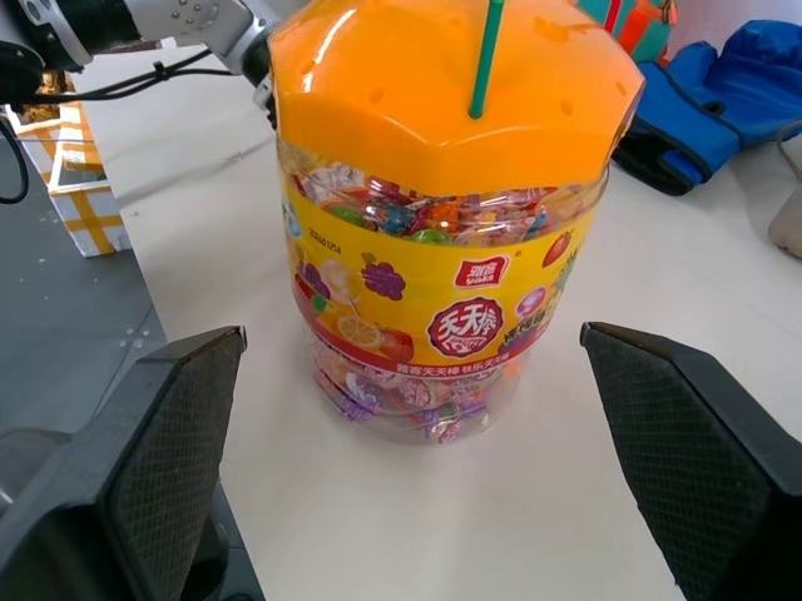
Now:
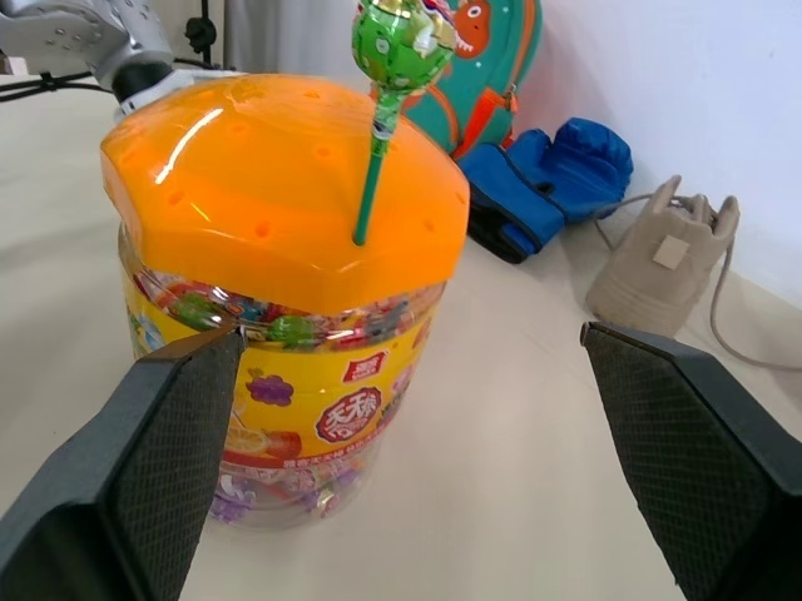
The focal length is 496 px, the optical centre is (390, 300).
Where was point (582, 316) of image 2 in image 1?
[761, 250]
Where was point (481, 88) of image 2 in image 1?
[632, 3]
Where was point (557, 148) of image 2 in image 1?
[726, 61]
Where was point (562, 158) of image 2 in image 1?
[732, 73]
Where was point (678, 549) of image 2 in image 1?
on the gripper
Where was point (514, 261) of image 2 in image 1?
[676, 192]
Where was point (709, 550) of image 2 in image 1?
on the gripper
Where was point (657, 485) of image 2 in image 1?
on the gripper
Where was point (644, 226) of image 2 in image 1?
out of view
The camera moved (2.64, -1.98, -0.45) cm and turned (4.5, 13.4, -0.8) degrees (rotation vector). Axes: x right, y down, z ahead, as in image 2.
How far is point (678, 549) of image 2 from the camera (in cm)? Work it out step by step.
In image 1: it moves with the camera, so can't triangulate
Depth by eye ≈ 7.0 cm
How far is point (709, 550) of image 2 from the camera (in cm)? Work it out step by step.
In image 1: it moves with the camera, so can't triangulate
Depth by eye ≈ 6.5 cm
